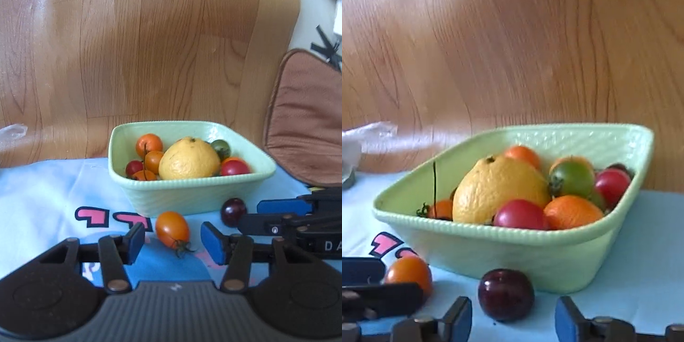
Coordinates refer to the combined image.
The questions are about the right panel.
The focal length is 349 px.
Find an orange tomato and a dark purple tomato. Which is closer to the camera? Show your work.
Orange tomato: at (409, 273), depth: about 19.3 cm
Dark purple tomato: at (506, 293), depth: about 16.8 cm
Depths: 16.8 < 19.3
Closer to the camera: dark purple tomato
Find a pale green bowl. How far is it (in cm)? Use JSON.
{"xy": [520, 250], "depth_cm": 16.3}
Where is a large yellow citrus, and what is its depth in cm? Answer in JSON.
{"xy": [498, 189], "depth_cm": 19.4}
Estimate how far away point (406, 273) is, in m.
0.193
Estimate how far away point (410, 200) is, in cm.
24.9
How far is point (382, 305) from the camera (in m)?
0.158
